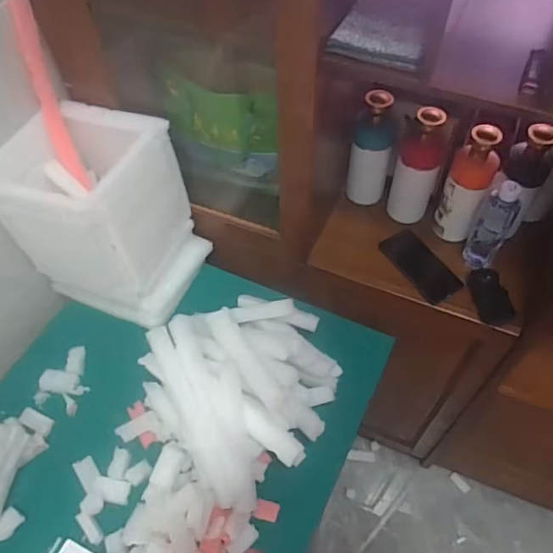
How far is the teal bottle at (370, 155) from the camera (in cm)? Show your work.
Edge pixels: (382, 89), (362, 206)
Real span ≈ 22.4 cm
Apparent span = √((382 − 362)² + (206 − 89)²) = 119 px
Focal length ≈ 500 px
Depth = focal length × real span / apparent span = 500 × 22.4 / 119 = 94.1 cm
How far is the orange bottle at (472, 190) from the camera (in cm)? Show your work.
Edge pixels: (494, 125), (440, 238)
Real span ≈ 22.3 cm
Apparent span = √((494 − 440)² + (238 − 125)²) = 125 px
Depth = focal length × real span / apparent span = 500 × 22.3 / 125 = 89.2 cm
